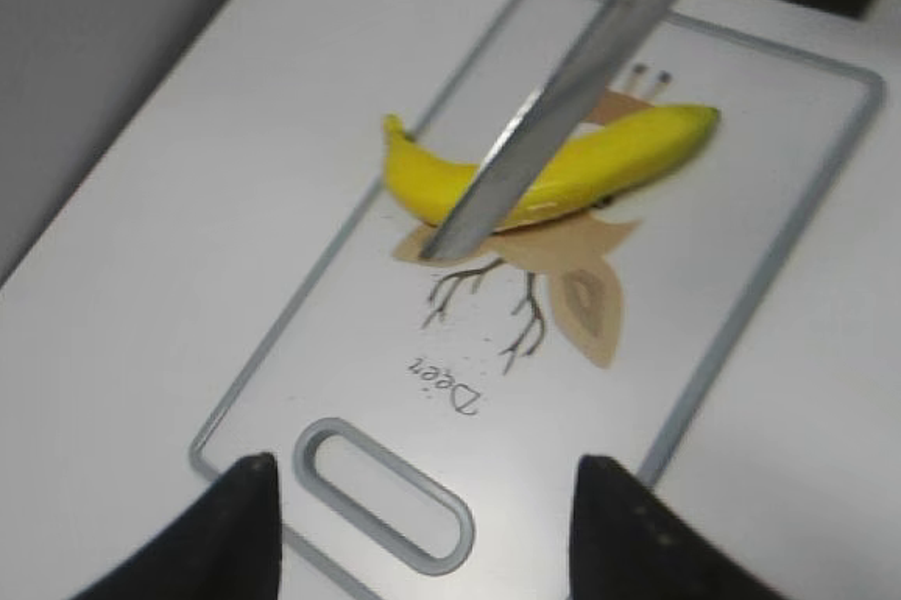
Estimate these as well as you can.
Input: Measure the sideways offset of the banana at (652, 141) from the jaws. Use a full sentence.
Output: Relative to the jaws, the side-to-side position of the banana at (652, 141) is 11.9 centimeters to the right.
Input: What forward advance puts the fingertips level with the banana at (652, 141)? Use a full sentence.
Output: The forward offset of the banana at (652, 141) from the gripper's fingertips along the gripper's pointing direction is 29.2 centimeters.
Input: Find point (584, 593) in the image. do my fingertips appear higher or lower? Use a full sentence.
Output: In the image, the fingertips appear higher than point (584, 593).
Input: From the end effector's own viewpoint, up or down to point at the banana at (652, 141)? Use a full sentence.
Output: For the fingers to point right at the banana at (652, 141), the wrist-cam view says move up.
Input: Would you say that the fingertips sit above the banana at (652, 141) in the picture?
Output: No.
